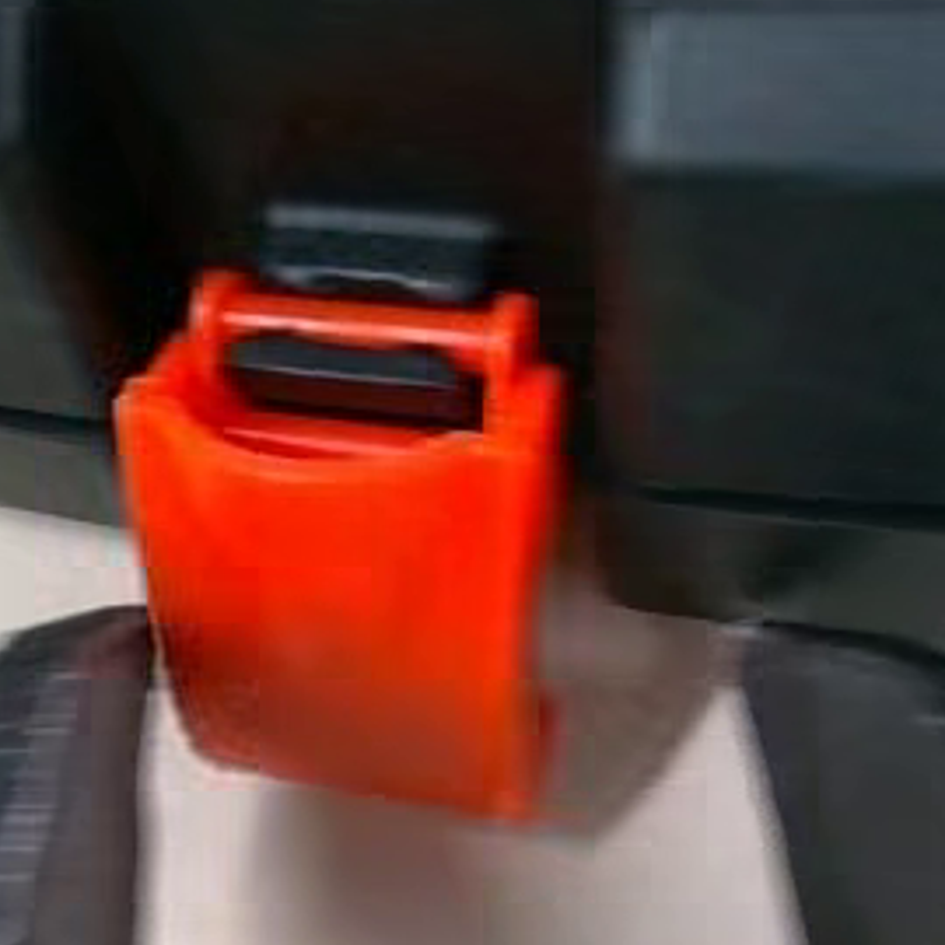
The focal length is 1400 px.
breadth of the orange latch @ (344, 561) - 1.1 inches.
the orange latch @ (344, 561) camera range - 3.6 inches.
